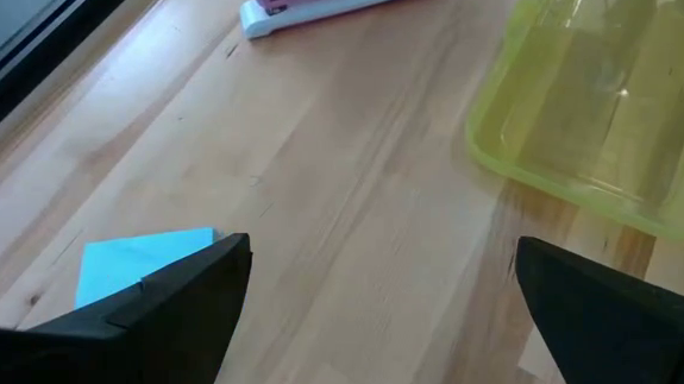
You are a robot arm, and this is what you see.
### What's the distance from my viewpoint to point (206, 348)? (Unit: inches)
3.2 inches

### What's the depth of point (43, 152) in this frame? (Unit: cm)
26.6 centimeters

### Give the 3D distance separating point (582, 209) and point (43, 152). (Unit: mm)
349 millimeters

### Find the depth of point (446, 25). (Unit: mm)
279 millimeters

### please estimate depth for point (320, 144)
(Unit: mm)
252 millimeters

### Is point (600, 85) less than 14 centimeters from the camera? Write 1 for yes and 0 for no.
0

